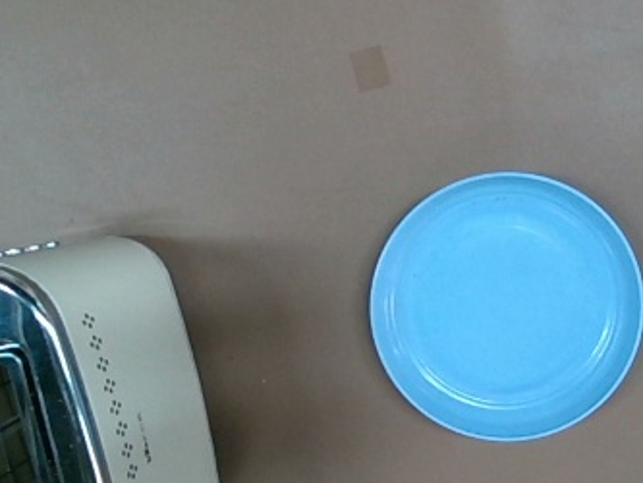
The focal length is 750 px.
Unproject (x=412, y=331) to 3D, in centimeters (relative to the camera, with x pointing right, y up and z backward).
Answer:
(6.9, -6.7, -55.6)

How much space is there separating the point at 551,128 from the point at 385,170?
12.6cm

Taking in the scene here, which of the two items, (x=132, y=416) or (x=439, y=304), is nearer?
(x=132, y=416)

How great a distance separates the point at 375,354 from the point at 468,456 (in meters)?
0.108

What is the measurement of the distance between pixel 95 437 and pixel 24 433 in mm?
38

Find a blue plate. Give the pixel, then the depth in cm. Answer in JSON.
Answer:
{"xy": [506, 306], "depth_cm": 54.4}

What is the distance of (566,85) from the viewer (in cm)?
52.9

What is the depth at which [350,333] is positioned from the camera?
0.574 meters

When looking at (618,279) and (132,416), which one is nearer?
(132,416)

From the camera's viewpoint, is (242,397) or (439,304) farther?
(242,397)

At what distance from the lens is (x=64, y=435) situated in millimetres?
421

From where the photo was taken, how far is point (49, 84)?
593 mm

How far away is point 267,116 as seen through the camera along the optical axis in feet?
1.865

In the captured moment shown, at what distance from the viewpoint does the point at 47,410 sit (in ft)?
1.380

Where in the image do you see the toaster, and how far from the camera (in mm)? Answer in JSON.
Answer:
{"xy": [120, 358], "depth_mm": 470}

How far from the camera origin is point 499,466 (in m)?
0.565

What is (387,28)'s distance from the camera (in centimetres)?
54.7

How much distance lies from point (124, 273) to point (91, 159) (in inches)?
4.68

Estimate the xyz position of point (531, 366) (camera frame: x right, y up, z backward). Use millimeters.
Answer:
(157, -93, -544)
